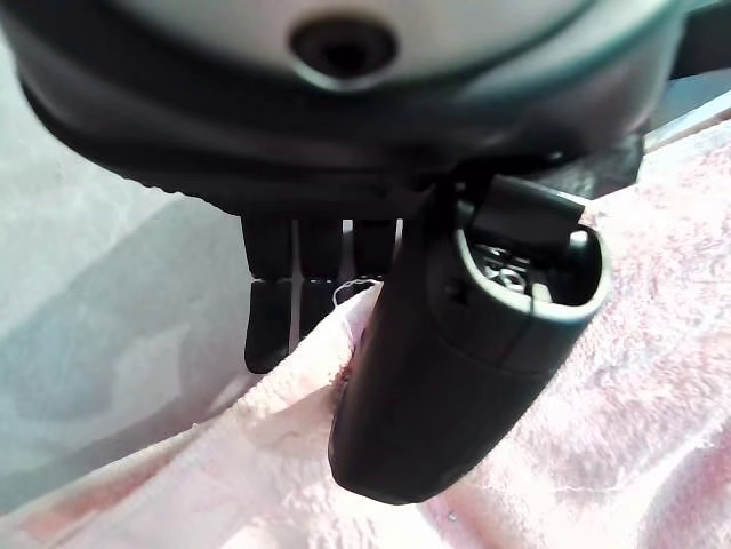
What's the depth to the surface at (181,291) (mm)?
Roughly 169 millimetres

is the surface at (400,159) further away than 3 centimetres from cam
Yes

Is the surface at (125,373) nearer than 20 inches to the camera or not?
Yes

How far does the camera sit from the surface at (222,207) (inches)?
Roughly 2.9 inches

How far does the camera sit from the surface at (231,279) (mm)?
Roughly 168 millimetres

